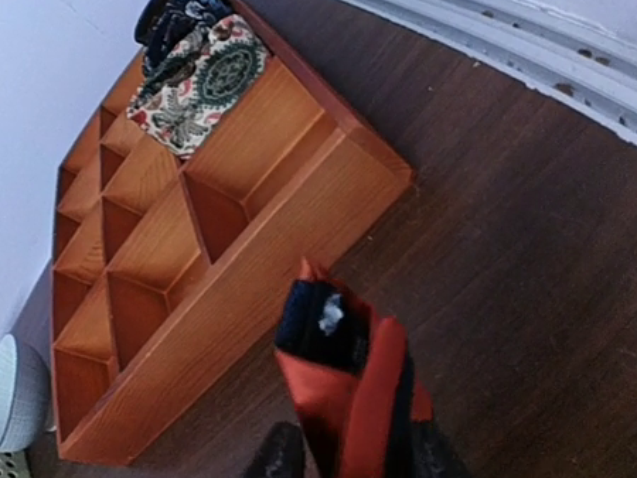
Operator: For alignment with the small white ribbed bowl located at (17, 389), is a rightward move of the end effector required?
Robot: no
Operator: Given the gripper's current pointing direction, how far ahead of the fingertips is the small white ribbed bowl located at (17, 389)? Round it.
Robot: 0.14 m in the pointing direction.
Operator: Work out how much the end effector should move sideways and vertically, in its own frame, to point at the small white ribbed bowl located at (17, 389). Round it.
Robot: Move 0.26 m left and 0.18 m down.
